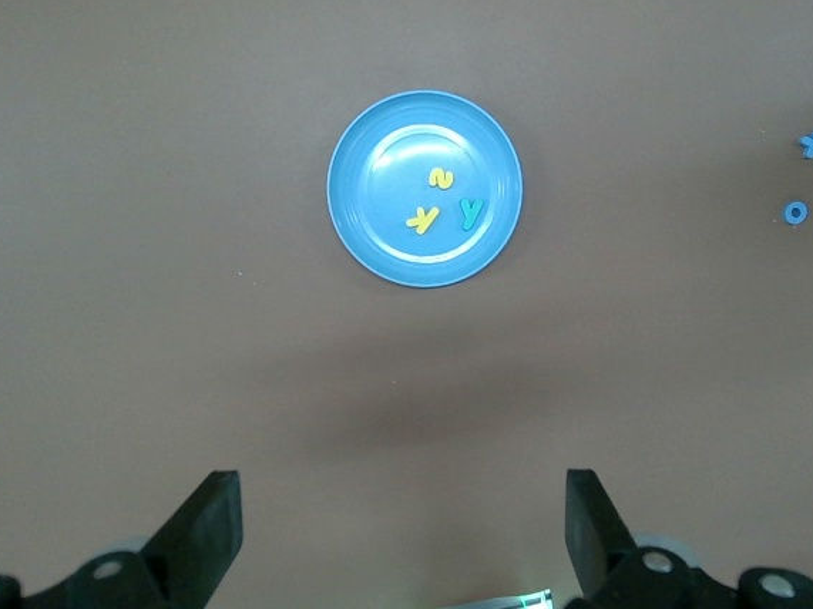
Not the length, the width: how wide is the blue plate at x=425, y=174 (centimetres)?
19.7 centimetres

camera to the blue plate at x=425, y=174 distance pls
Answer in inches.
22.5 inches

